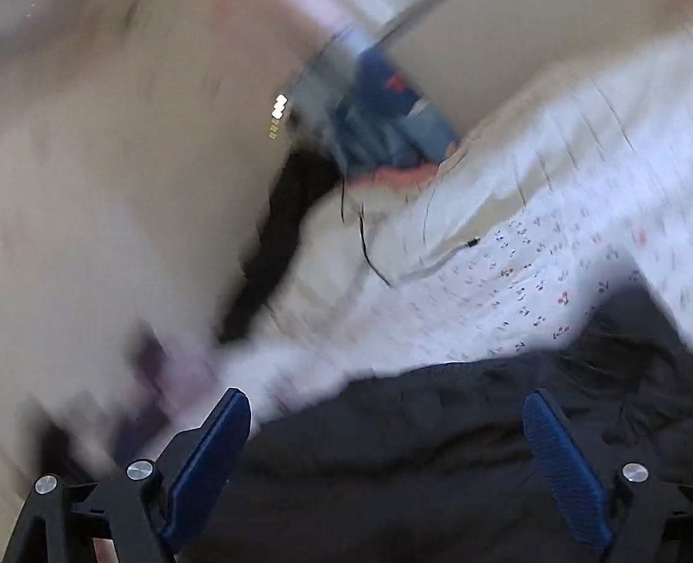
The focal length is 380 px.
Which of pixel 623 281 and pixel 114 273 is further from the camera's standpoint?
pixel 114 273

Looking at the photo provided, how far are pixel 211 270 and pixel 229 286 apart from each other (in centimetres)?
7.9

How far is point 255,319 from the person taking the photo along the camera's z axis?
41.29 inches

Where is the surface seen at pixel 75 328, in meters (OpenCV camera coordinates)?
(-0.755, 0.121, 0.831)

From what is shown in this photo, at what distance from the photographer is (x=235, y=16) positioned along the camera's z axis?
930 mm

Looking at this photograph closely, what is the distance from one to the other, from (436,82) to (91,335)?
1.23 metres

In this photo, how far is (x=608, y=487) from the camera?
0.194 ft

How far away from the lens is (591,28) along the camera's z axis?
68.1 cm

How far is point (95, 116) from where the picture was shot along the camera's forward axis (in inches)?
41.72

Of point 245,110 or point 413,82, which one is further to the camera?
point 245,110

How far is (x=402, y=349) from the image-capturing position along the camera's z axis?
22.84 inches

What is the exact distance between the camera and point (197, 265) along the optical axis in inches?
45.56

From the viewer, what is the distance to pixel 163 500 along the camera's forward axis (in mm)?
66

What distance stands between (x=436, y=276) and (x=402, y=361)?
19.8 centimetres

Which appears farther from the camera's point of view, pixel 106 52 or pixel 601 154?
pixel 106 52

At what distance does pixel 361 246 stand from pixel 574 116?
0.61 metres

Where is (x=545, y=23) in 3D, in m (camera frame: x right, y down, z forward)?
(0.520, -0.718, 0.738)

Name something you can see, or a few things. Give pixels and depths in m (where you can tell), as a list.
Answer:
- thin dark cable (364,246)
- black cloth (288,211): 1.176 m
